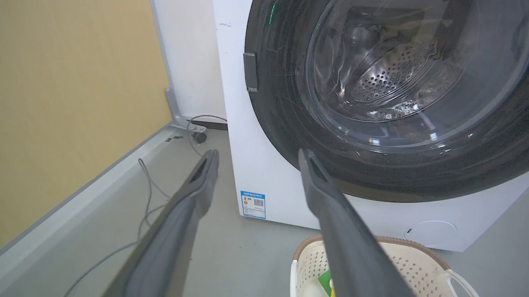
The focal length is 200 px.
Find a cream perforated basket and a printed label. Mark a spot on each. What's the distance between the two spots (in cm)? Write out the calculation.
Cream perforated basket: at (427, 272), depth ≈ 38.9 cm
Printed label: at (254, 207), depth ≈ 58.5 cm
Gap in the image plane ≈ 36.5 cm
Depth gap = 58.5 − 38.9 = 19.6 cm
Total distance = √(gap in the image plane² + depth gap²) = √(36.5² + 19.6²) = 41.4 cm
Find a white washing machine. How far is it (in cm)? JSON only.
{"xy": [381, 83], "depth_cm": 37.1}
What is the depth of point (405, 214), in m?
0.47
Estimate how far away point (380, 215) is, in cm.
48.7
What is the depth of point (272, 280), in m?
0.50
